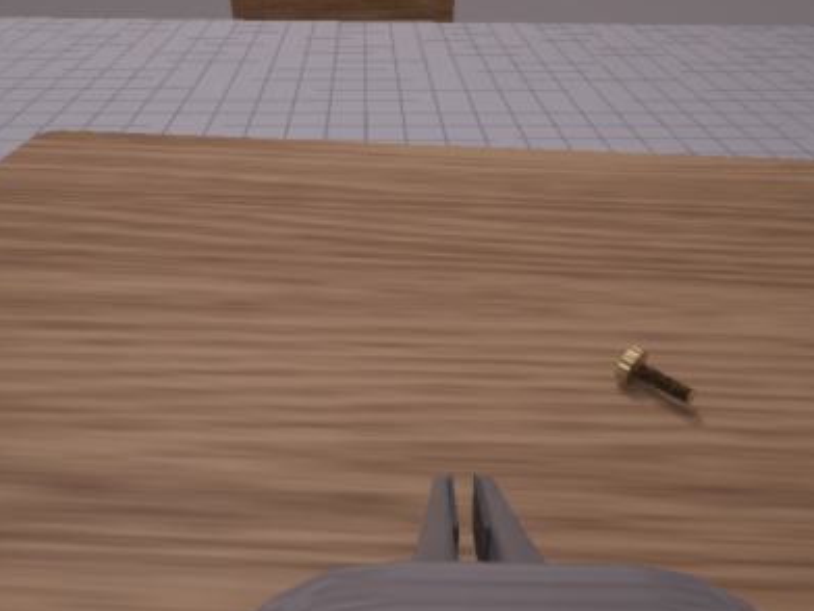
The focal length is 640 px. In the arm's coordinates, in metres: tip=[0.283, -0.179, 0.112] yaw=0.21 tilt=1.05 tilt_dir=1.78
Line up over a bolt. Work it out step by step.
Bolt: pixel (642, 373)
Going straight down, the gripper lands at: (455, 567)
Error right in the picture ≈ 0.067 m
Error up in the picture ≈ 0.075 m
Picture right, in the arm's axes = (cos(yaw), sin(yaw)) = (cos(0.21), sin(0.21)) = (0.978, 0.208)
Picture up, in the arm's axes = (-sin(yaw), cos(yaw)) = (-0.208, 0.978)
Move = error right × picture right + error up × picture up = 0.067 × (0.978, 0.208) + 0.075 × (-0.208, 0.978) = (0.050, 0.087) m
Goal = tip + move = (0.283, -0.179) + (0.050, 0.087) = (0.333, -0.092) m
Distance to move = √(0.050² + 0.087²) = 0.100 m
Lined up before the move (within 0.02 m)? 0.100 ≥ 0.02, so no
